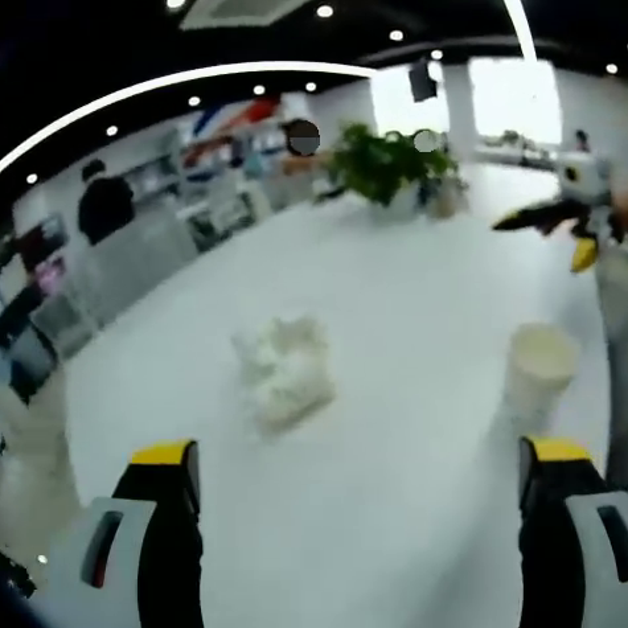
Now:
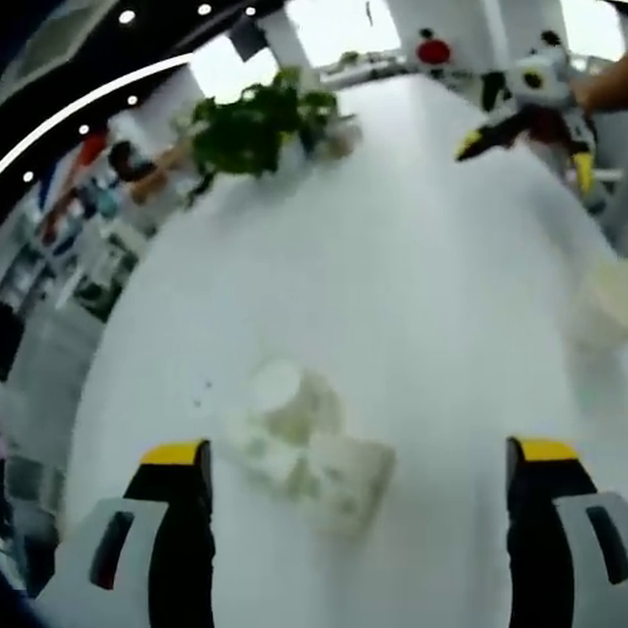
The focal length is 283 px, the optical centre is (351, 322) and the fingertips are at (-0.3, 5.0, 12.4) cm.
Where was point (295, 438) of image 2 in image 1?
[283, 350]
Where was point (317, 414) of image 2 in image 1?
[305, 344]
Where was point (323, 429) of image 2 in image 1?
[301, 351]
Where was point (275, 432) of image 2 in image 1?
[274, 342]
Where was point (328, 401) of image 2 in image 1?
[316, 342]
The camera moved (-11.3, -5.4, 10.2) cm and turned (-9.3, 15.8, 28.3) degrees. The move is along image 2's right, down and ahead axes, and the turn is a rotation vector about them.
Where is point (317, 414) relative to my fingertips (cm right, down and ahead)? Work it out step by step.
Match in image 1: (305, 344)
Lens distortion: small
With the camera's turn undone = (305, 344) rotated by (9.3, -15.8, -28.3) degrees = (229, 340)
Shift in x = 229 − 317 = -88 px
Pixels from centre = 229 − 351 = -122 px
Depth = (focal length × move right − pixels from centre × move ahead) / shift = (283 × (-11.3) − (-122) × 10.2) / (-88) = (-3197.9 − (-1244.4)) / (-88) = -1953.5 / (-88) = 22.2 cm
Right of the camera ≈ -2.8 cm
Down from the camera ≈ 7.6 cm
From the fingertips = (right, down, depth) − fingertips = (-2.8, 7.6, 22.2) − (-0.3, 5.0, 12.4) = (-2.5, 2.6, 9.8) cm
Between the fingers? no
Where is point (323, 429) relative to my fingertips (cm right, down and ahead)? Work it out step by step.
Match in image 1: (301, 351)
Lens distortion: small
With the camera's turn undone = (301, 351) rotated by (9.3, -15.8, -28.3) degrees = (229, 349)
Shift in x = 229 − 323 = -94 px
Pixels from centre = 229 − 351 = -122 px
Depth = (focal length × move right − pixels from centre × move ahead) / shift = (283 × (-11.3) − (-122) × 10.2) / (-94) = (-3197.9 − (-1244.4)) / (-94) = -1953.5 / (-94) = 20.8 cm
Right of the camera ≈ -2.2 cm
Down from the camera ≈ 8.3 cm
From the fingertips = (right, down, depth) − fingertips = (-2.2, 8.3, 20.8) − (-0.3, 5.0, 12.4) = (-1.9, 3.3, 8.4) cm
Between the fingers? no
